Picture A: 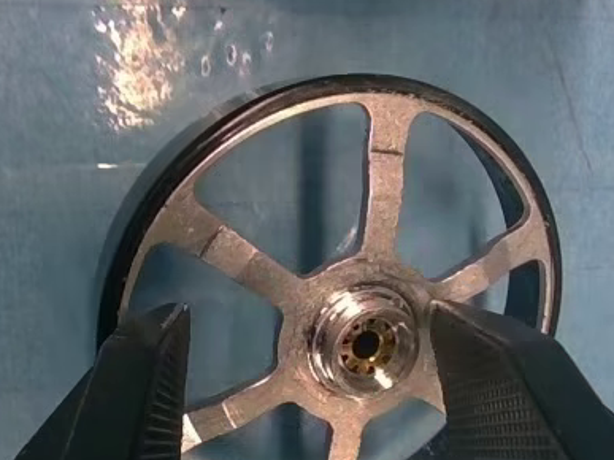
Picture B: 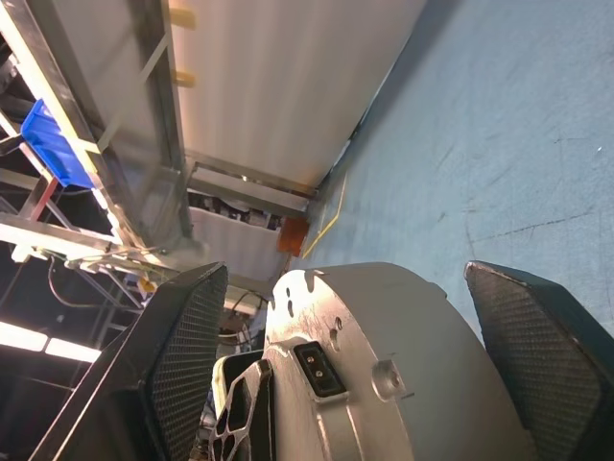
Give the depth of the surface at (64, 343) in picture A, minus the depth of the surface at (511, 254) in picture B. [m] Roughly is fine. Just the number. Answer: -0.11
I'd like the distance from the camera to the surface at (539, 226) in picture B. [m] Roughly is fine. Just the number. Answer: 0.21
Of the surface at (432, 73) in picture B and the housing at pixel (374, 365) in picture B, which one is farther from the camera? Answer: surface at (432, 73) in picture B
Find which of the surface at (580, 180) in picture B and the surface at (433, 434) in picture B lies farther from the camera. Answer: surface at (580, 180) in picture B
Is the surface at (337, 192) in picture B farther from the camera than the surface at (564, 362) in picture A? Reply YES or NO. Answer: YES
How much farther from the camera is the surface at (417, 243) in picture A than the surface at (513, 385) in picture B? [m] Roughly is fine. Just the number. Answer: 0.06
